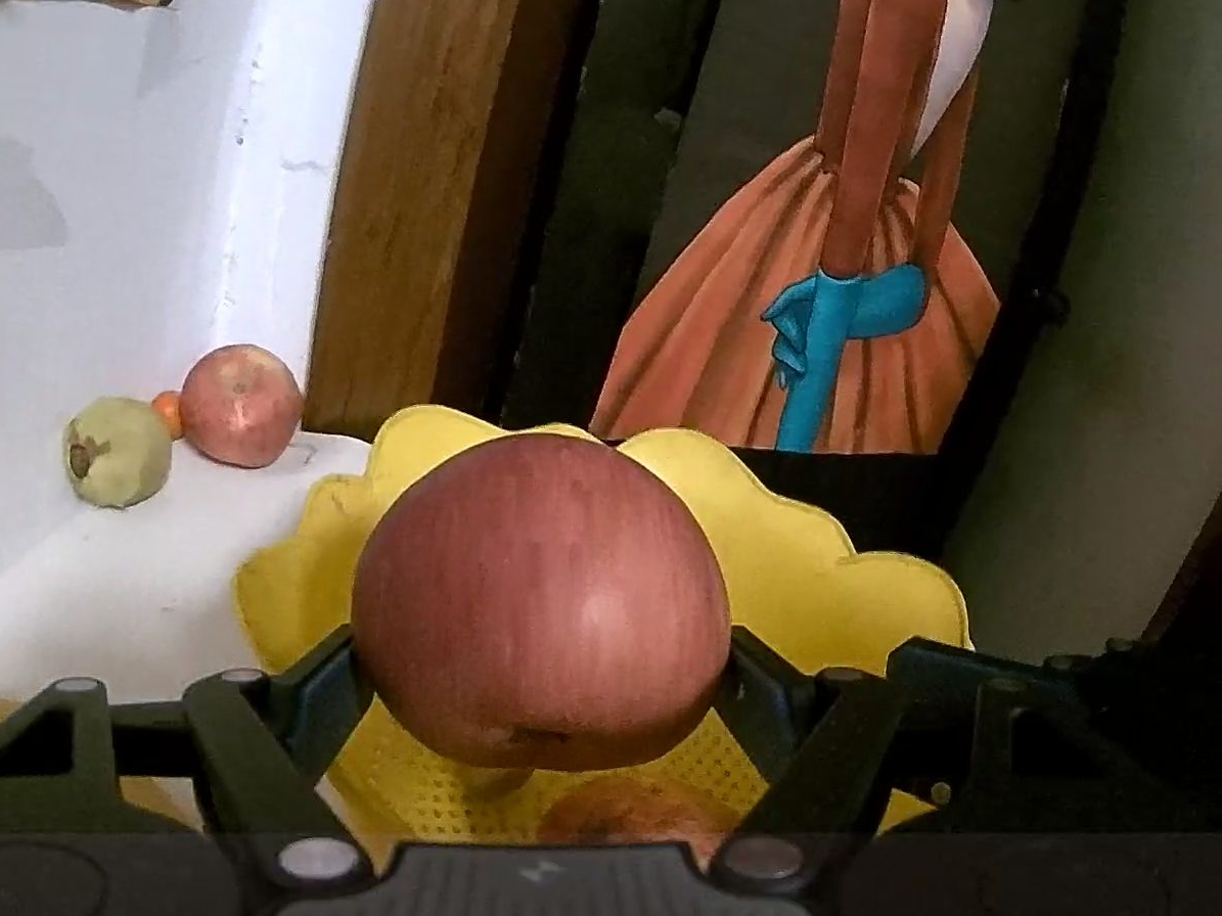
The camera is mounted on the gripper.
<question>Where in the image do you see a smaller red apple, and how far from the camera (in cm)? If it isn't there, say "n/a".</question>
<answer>241,406, 36.7 cm</answer>
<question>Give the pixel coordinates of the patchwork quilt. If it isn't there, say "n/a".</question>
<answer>n/a</answer>
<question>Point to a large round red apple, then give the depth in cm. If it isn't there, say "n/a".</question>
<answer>541,602, 11.0 cm</answer>
